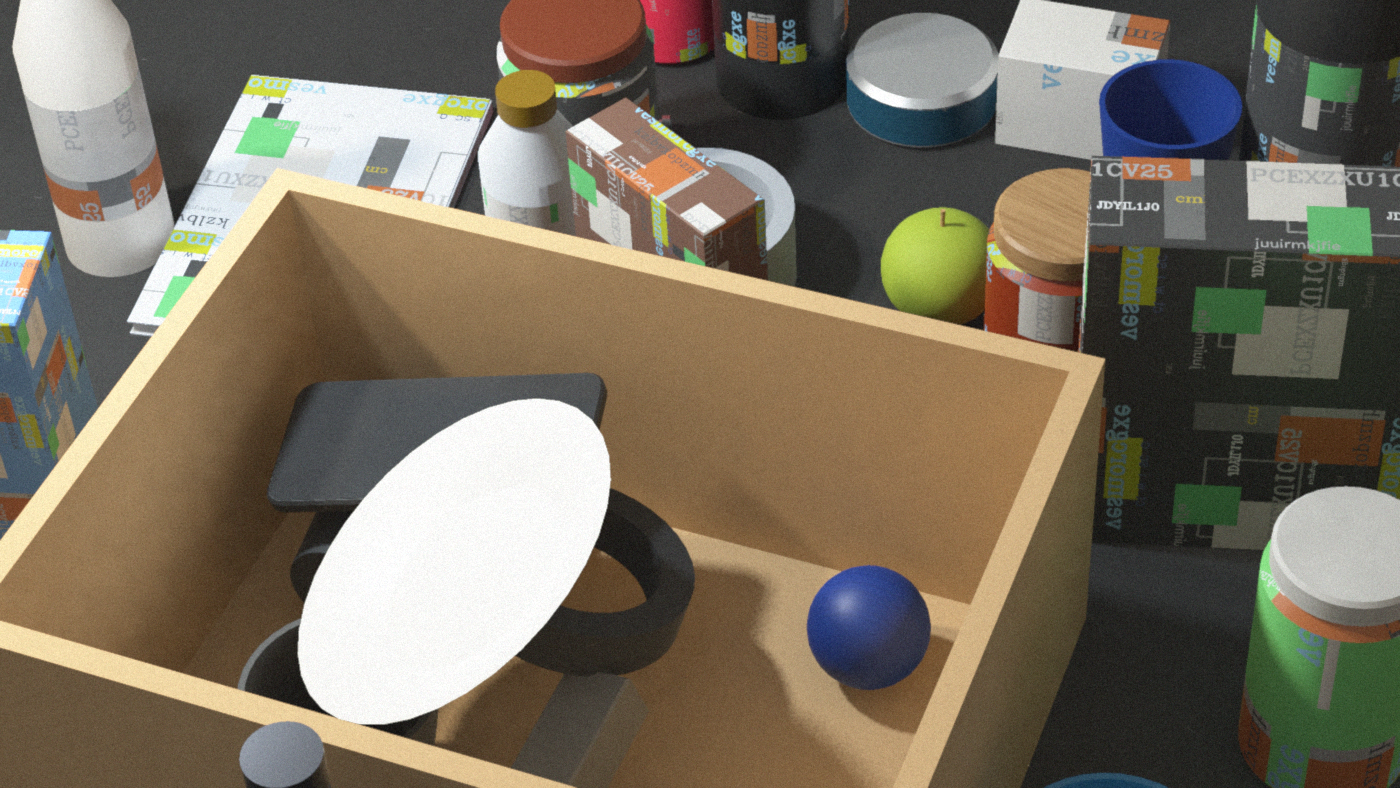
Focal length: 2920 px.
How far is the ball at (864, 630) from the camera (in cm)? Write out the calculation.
Actual size ≈ 5.6 cm
Opposite edges: (825, 671), (912, 583)
Size in pixels = √((912 - 825)² + (671 - 583)²) = 124 px
Depth = focal length × actual size / size in pixels = 2920 × 5.6 / 124 = 131.9 cm
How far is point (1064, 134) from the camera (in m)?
1.599
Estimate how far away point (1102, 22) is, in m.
1.592
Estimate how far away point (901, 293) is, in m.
1.490
